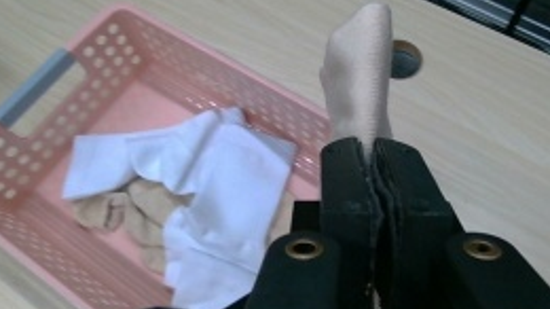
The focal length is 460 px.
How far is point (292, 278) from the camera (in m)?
0.066
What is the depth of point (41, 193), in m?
0.419
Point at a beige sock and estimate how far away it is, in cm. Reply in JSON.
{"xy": [100, 210], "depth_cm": 39.8}
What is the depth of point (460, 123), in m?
0.442
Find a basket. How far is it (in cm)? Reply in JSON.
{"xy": [155, 79], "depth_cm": 46.7}
